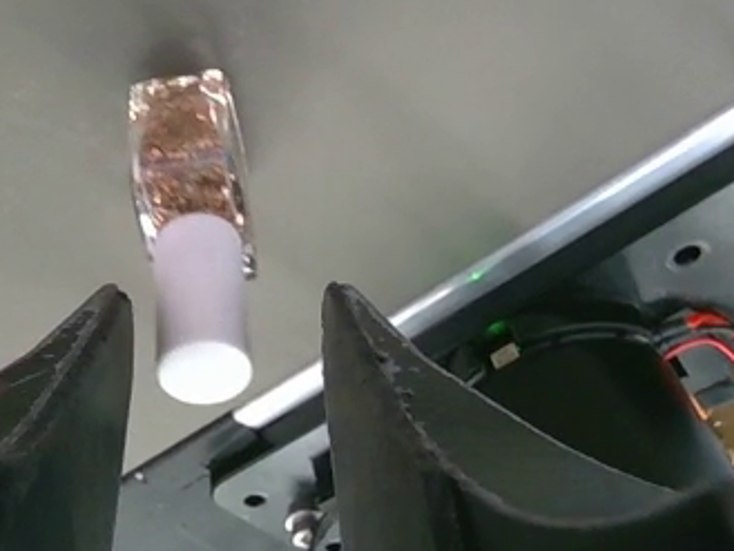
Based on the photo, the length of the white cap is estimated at 3.3cm.
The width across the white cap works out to 1.4cm.
